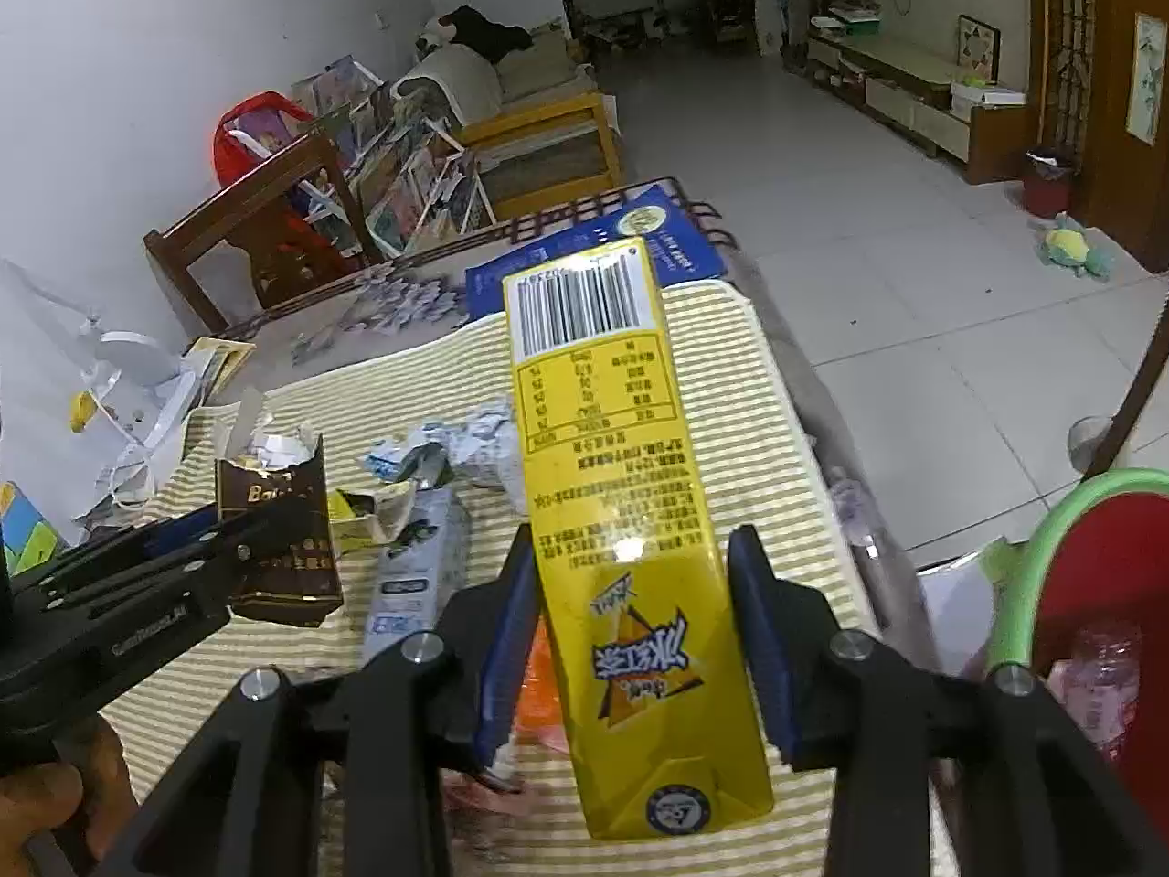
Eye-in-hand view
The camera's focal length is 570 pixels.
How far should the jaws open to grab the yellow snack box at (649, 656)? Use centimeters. 3.4 centimeters
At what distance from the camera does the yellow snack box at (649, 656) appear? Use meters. 0.097 meters
